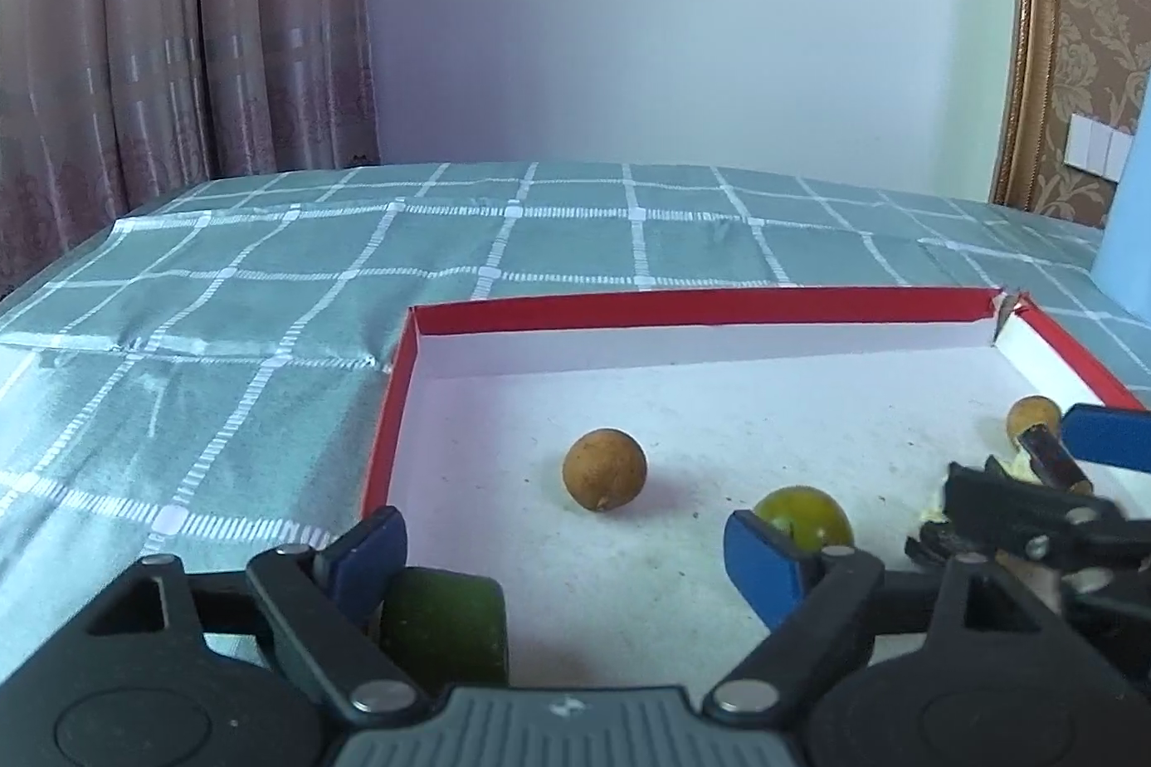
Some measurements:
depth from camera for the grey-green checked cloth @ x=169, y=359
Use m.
0.27 m from the camera.
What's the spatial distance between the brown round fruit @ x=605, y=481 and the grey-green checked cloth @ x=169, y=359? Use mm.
I'd say 238 mm.
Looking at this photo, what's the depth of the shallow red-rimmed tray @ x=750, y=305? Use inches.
It's about 11 in away.
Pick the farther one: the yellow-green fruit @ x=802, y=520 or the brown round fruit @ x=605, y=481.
I'd go with the brown round fruit.
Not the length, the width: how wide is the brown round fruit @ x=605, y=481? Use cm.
Maybe 3 cm.
